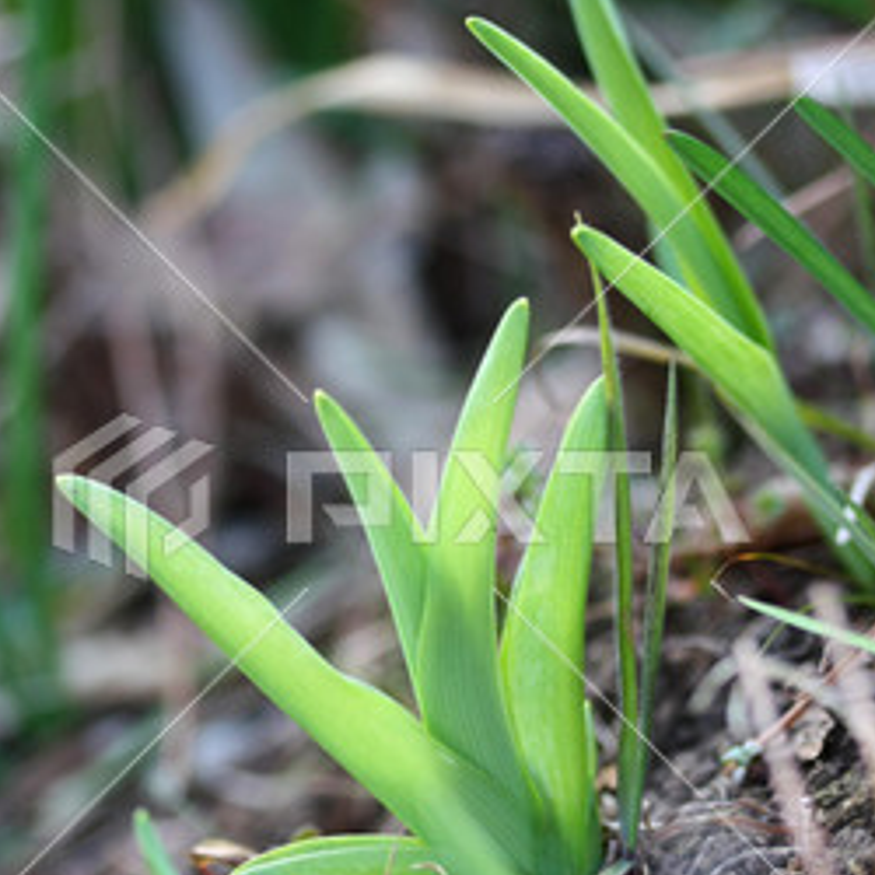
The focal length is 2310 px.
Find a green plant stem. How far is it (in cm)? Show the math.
Location: (621, 589)
Edges: (593, 267), (635, 841)
Size in pixels = √((635 - 593)² + (841 - 267)²) = 576 px
Actual size ≈ 9.6 cm
Depth = focal length × actual size / size in pixels = 2310 × 9.6 / 576 = 38.5 cm
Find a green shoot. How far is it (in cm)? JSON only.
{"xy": [799, 246], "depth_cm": 41.7}
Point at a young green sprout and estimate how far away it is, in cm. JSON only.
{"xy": [446, 645], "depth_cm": 35.9}
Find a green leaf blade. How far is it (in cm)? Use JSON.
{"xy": [558, 635], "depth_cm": 37.3}
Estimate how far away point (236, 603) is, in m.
0.360
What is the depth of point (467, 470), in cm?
36.4
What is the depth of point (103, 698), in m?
0.743
